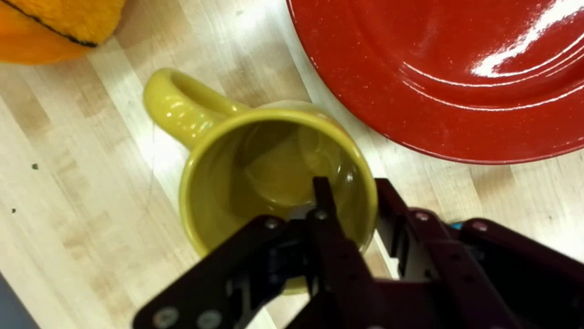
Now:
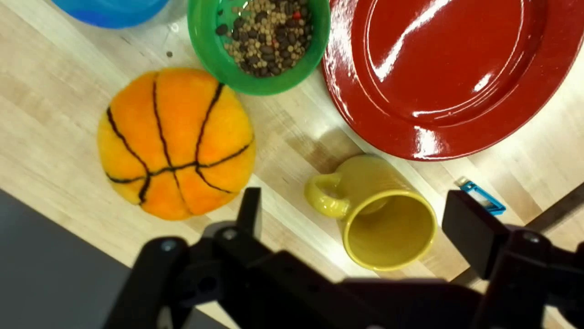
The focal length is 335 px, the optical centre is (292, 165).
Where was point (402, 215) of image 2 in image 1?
hidden
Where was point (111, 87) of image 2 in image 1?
out of view
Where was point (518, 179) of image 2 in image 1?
hidden
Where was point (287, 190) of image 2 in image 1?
hidden
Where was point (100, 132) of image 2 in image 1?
out of view
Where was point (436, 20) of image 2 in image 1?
out of view
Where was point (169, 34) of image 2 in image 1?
out of view
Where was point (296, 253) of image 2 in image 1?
[161, 231]
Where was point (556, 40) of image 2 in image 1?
out of view
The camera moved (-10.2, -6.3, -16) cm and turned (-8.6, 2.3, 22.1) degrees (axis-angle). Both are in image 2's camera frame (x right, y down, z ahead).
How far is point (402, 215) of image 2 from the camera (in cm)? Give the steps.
Same point in image 1: hidden, so can't triangulate
Estimated depth ~ 36.3 cm
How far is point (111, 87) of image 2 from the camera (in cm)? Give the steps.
Same point in image 1: out of view, so can't triangulate
Estimated depth ~ 33.6 cm
